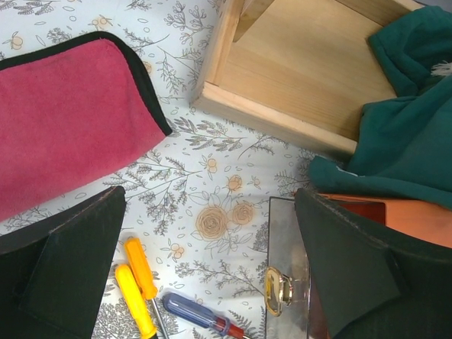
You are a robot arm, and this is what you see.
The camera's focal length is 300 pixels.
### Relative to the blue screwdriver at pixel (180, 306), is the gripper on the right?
yes

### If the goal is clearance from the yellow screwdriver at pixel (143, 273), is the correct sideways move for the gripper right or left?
right

